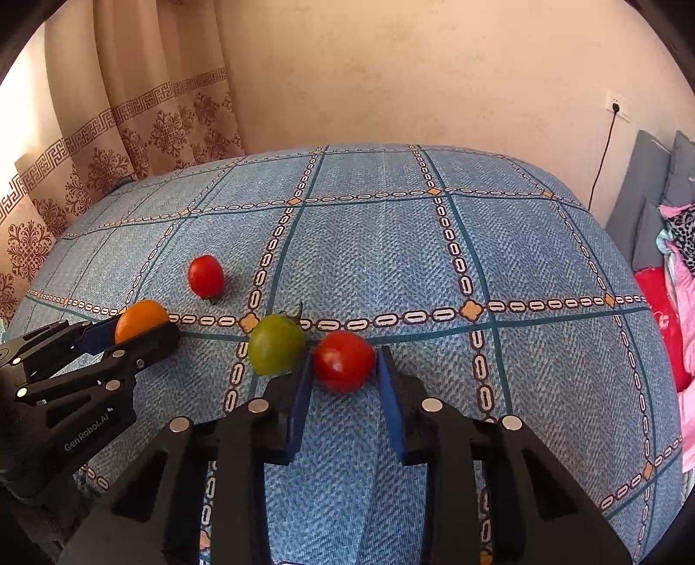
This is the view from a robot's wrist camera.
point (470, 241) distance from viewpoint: 6.5 inches.
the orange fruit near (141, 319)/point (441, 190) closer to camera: The orange fruit near (141, 319).
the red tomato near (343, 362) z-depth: 4.3 inches.
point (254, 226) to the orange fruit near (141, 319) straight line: 4.7 inches.
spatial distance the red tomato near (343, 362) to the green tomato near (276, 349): 1.2 inches.
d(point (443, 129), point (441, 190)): 29.2 inches.
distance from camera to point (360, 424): 4.2 inches.
